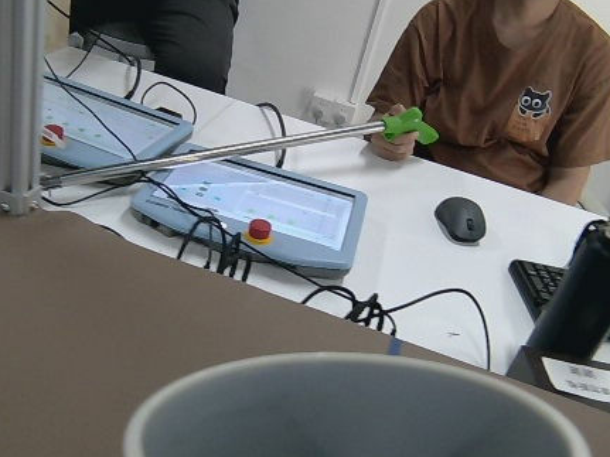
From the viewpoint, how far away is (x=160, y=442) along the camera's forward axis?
0.130 m

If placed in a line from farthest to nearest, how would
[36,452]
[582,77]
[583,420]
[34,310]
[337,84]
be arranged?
[337,84]
[582,77]
[583,420]
[34,310]
[36,452]

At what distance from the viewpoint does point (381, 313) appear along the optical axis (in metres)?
0.692

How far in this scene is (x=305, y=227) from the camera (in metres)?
0.879

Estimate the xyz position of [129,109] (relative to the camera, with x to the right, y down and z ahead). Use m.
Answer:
(-0.285, -0.193, 1.059)

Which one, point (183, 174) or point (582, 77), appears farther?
point (582, 77)

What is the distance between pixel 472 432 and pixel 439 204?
0.981 m

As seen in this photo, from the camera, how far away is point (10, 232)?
1.961 ft

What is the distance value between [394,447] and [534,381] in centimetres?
55.9

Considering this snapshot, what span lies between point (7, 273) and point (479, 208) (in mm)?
722

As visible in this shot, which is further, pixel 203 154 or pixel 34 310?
pixel 203 154

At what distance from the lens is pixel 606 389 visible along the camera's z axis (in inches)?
26.31

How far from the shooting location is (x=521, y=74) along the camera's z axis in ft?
4.603

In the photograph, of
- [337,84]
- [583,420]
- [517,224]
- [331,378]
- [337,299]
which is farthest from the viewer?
[337,84]

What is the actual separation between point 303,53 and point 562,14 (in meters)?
1.222

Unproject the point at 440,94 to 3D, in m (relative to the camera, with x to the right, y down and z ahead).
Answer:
(0.298, -0.295, 1.456)

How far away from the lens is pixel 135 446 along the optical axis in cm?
11.4

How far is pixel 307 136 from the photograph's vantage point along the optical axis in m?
1.044

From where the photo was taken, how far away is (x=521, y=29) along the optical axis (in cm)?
138.2

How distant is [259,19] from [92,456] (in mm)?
2217

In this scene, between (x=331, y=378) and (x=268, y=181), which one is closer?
(x=331, y=378)

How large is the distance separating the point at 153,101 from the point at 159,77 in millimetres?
122

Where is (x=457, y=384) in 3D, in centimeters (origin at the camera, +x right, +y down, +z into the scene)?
(3.3, 3.3, 14.0)
